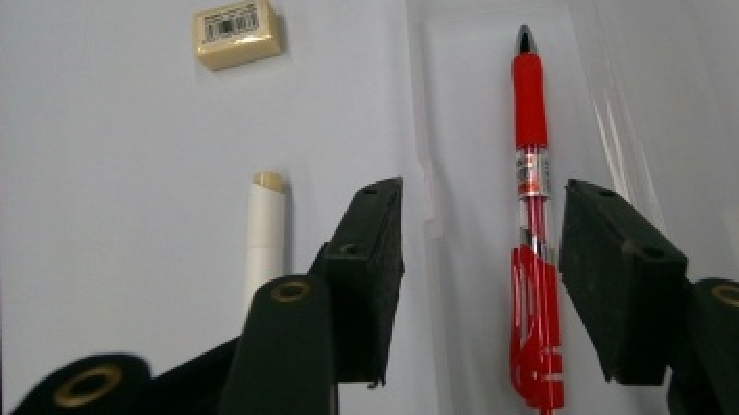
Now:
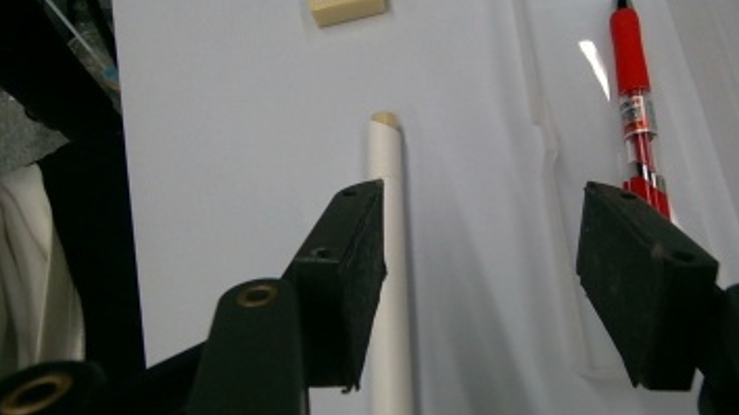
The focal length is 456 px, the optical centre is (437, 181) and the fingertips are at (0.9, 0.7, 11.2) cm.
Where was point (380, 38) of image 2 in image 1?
[274, 85]
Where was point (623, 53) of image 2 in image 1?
[522, 103]
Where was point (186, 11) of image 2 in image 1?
[70, 53]
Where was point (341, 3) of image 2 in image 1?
[229, 47]
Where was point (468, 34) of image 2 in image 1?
[366, 79]
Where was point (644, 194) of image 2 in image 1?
[532, 265]
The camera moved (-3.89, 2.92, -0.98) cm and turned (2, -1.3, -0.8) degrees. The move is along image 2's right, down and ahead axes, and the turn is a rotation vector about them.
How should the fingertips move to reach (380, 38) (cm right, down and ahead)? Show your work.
In image 1: (274, 85)
Lens distortion: small
Without the rotation = (274, 85) rotated by (-2, 1.3, 0.8) degrees = (288, 100)
Shift in x = 288 - 380 = -92 px
Pixels from centre = 288 - 437 = -149 px
Depth = (focal length * move right - pixels from centre * move ahead) / shift = (456 * (-3.89) - (-149) * (-0.98)) / (-92) = (-1773.84 - 146.02) / (-92) = -1919.86 / (-92) = 20.9 cm
Right of the camera = (x - centre x) * depth / focal length = (380 - 437) * 20.9 / 456 = -2.6 cm
Down from the camera = (y - centre y) * depth / focal length = (38 - 181) * 20.9 / 456 = -6.6 cm
From the fingertips = (right, down, depth) - fingertips = (-2.6, -6.6, 20.9) - (0.9, 0.7, 11.2) = (-3.5, -7.3, 9.7) cm
Is that point where the fingertips would close? no
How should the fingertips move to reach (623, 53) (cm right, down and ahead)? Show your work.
In image 1: (522, 103)
Lens distortion: small
Without the rotation = (522, 103) rotated by (-2, 1.3, 0.8) degrees = (533, 120)
Shift in x = 533 - 623 = -90 px
Pixels from centre = 533 - 437 = 96 px
Depth = (focal length * move right - pixels from centre * move ahead) / shift = (456 * (-3.89) - 96 * (-0.98)) / (-90) = (-1773.84 - (-94.08)) / (-90) = -1679.76 / (-90) = 18.7 cm
Right of the camera = (x - centre x) * depth / focal length = (623 - 437) * 18.7 / 456 = 7.6 cm
Down from the camera = (y - centre y) * depth / focal length = (53 - 181) * 18.7 / 456 = -5.2 cm
From the fingertips = (right, down, depth) - fingertips = (7.6, -5.2, 18.7) - (0.9, 0.7, 11.2) = (6.7, -5.9, 7.5) cm
Is that point where the fingertips would close? no
